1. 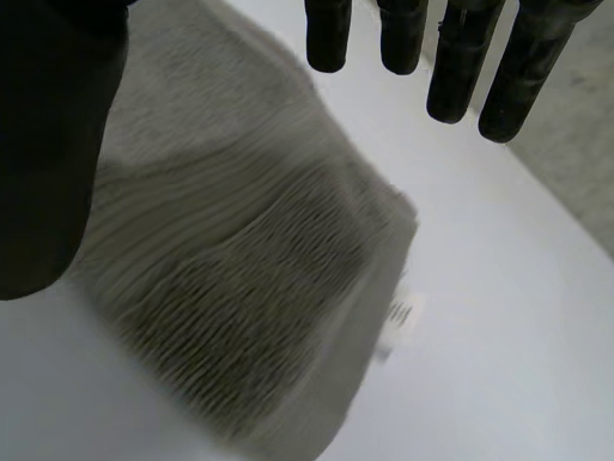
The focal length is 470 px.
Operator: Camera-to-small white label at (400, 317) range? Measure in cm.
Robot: 24.7 centimetres
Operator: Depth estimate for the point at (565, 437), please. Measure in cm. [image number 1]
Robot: 28.8 centimetres
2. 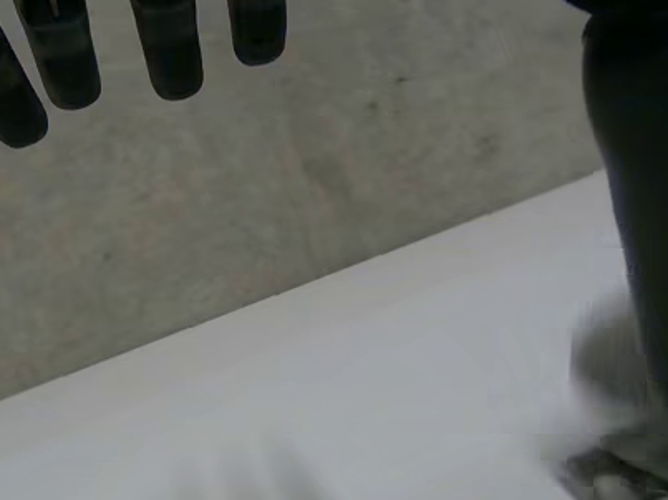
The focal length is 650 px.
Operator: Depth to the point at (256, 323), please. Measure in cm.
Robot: 61.5 centimetres
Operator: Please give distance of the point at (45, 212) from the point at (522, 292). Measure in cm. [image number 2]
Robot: 44.3 centimetres
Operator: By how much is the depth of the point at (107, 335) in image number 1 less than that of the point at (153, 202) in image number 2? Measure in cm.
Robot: 49.5 centimetres
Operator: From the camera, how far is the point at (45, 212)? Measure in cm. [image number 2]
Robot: 61.7 centimetres
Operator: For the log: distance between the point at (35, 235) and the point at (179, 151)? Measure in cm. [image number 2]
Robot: 16.4 centimetres
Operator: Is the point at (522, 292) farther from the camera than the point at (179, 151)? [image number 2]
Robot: No
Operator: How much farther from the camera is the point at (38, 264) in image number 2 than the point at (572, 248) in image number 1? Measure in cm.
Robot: 10.1 centimetres
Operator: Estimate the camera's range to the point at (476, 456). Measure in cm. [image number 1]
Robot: 22.5 centimetres
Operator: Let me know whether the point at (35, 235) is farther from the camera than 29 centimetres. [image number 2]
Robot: Yes
